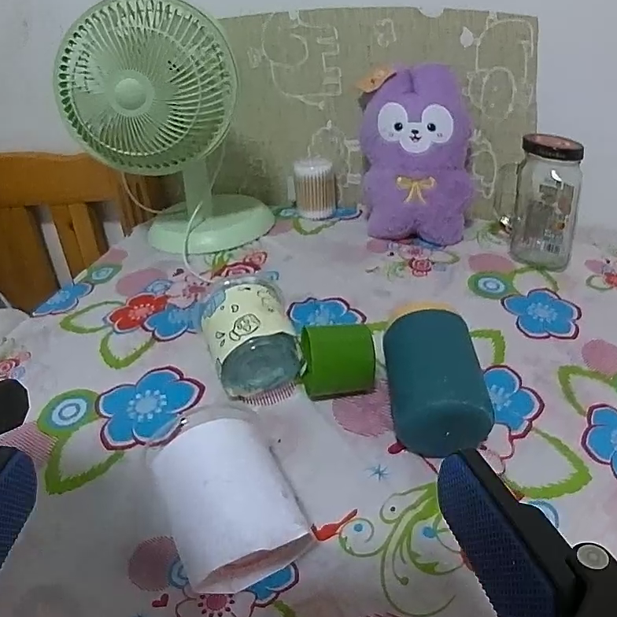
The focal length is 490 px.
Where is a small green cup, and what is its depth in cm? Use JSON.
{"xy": [338, 354], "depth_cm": 33.3}
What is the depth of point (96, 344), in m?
0.461
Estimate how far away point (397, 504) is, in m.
0.266
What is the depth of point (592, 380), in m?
0.316
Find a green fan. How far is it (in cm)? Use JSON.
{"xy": [145, 66], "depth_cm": 45.6}
